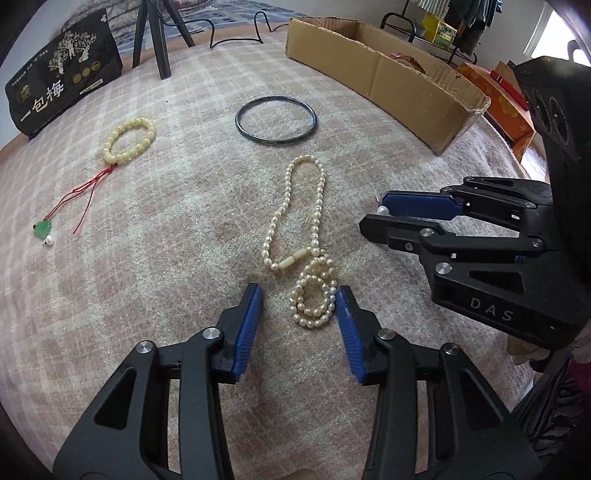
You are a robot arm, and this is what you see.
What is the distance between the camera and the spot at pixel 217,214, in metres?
0.134m, roughly.
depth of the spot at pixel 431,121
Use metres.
Depth: 0.172m.
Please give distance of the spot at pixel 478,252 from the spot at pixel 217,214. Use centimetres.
They're about 14.2cm apart.
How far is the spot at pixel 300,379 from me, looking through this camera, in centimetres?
Its depth is about 10.0cm.
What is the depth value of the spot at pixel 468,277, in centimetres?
Close to 7.0cm.
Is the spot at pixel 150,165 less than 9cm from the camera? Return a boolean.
false
